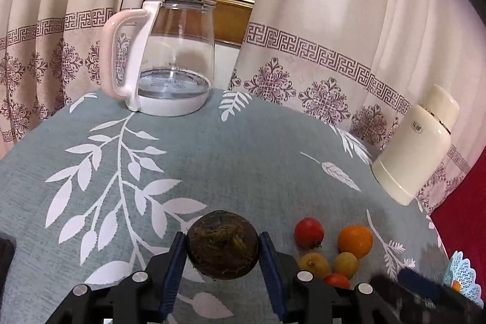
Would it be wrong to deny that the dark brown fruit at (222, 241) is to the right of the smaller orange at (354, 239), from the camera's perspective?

no

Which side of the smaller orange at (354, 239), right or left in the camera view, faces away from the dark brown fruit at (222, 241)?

right

